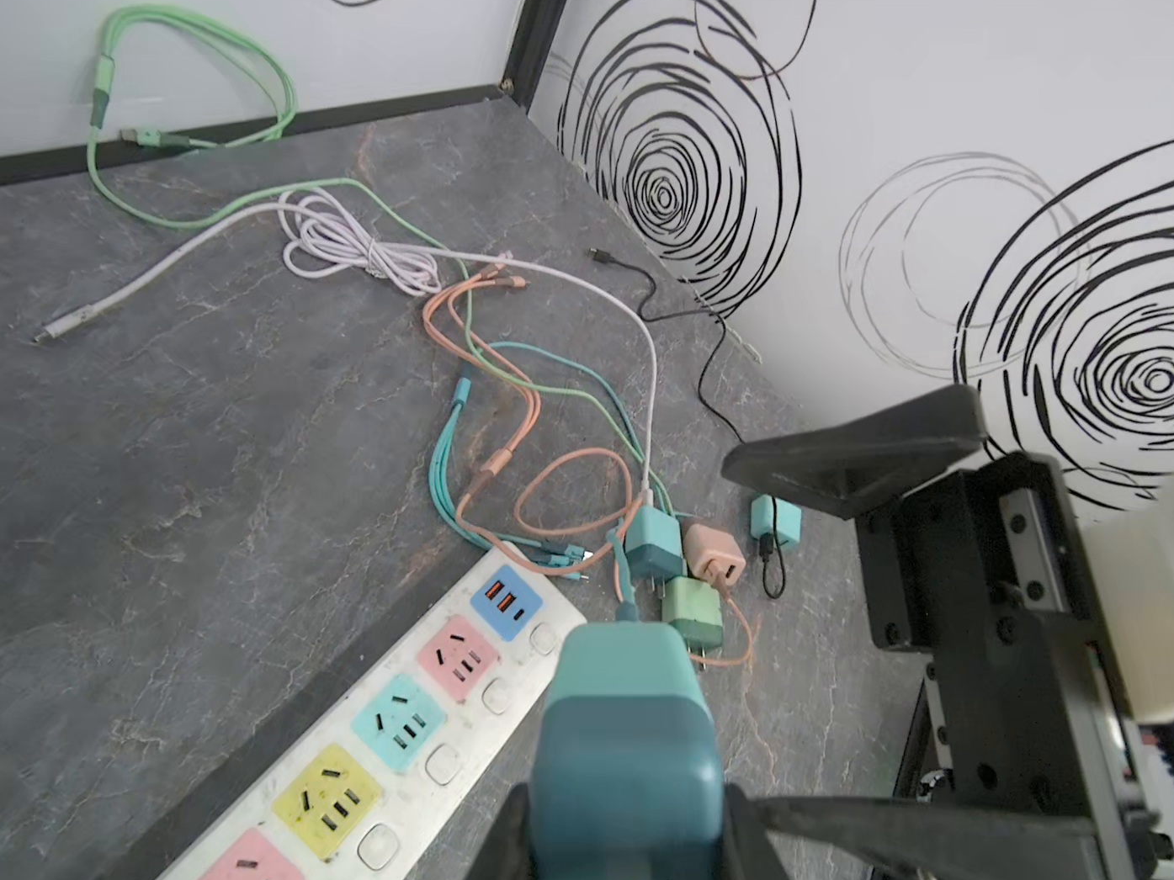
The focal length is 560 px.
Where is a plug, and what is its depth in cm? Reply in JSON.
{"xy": [714, 553], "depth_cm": 41.1}
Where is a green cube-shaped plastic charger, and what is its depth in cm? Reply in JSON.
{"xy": [692, 606], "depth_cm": 40.3}
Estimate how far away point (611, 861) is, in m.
0.074
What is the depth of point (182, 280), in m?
0.366
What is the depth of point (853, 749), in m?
0.460
